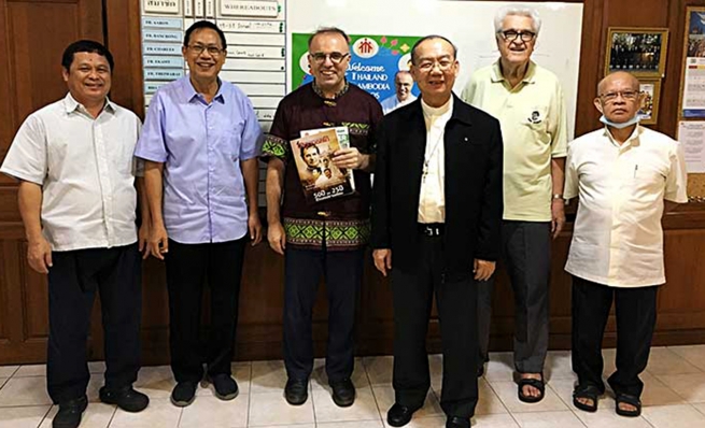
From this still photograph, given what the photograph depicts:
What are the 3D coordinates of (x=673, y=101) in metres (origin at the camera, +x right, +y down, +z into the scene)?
(1.70, -0.60, 3.29)

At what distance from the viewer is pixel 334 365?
2844 millimetres

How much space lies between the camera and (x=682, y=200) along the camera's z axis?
8.71ft

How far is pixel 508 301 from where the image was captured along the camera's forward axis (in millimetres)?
3371

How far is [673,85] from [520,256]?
1333 millimetres

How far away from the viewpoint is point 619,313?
108 inches

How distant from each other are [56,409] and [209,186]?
1.20 metres

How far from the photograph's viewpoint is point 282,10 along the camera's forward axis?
296cm

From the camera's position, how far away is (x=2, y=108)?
2.92 meters

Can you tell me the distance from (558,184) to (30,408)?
2.58 meters

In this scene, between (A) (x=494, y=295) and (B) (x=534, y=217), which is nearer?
(B) (x=534, y=217)

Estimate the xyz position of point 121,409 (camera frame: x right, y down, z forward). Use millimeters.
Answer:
(-1019, 860, 2734)

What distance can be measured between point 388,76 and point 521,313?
132 cm

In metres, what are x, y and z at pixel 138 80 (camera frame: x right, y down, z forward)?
(-1.01, -0.63, 2.94)

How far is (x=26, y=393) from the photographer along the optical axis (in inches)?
113

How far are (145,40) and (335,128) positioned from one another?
105cm

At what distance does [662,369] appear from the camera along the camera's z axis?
3.22m

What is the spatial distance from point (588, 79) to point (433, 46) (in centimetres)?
127

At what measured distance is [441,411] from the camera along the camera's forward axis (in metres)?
2.74

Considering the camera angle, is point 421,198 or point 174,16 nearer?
point 421,198
